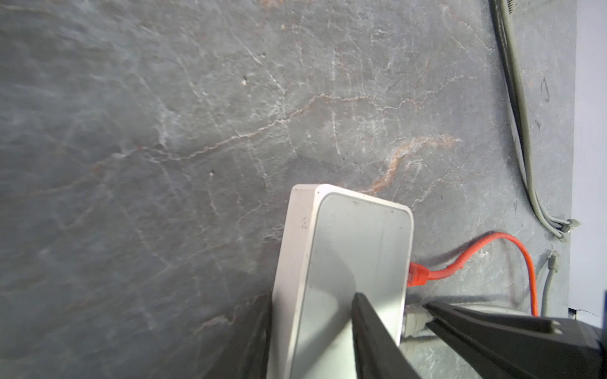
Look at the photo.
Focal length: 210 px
Distance from camera to the point at (375, 362): does it exceed 0.05 meters?
A: Yes
B: No
-> A
Is the point at (232, 235) nearer to the camera than the point at (347, 48), or the other way round?
A: the point at (347, 48)
B: the point at (232, 235)
-> B
The point at (262, 279) closer than the point at (89, 296)?
A: Yes
B: No
-> B
Depth to the point at (415, 330), please.
A: 0.306 meters
B: 0.139 meters
-> B
How far is the point at (89, 296) away from the point at (375, 362)?
A: 0.091 meters
B: 0.056 meters
C: 0.035 meters
-> A
